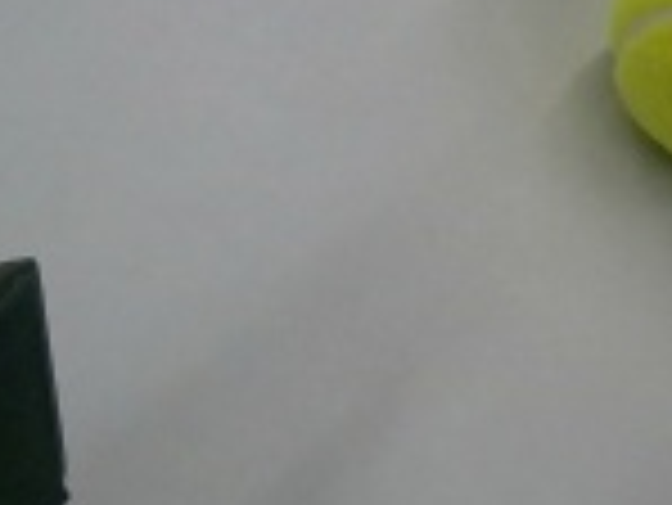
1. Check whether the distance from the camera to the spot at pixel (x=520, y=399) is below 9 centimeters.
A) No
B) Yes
A) No
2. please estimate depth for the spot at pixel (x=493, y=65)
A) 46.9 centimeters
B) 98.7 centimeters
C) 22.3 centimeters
C) 22.3 centimeters
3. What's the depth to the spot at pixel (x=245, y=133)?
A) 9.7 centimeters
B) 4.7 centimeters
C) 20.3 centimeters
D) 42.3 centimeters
C) 20.3 centimeters
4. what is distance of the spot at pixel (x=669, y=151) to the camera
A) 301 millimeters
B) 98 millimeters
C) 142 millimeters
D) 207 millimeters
D) 207 millimeters
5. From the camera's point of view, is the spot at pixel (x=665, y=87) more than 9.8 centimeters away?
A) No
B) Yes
B) Yes
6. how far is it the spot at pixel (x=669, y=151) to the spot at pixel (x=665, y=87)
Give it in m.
0.021 meters
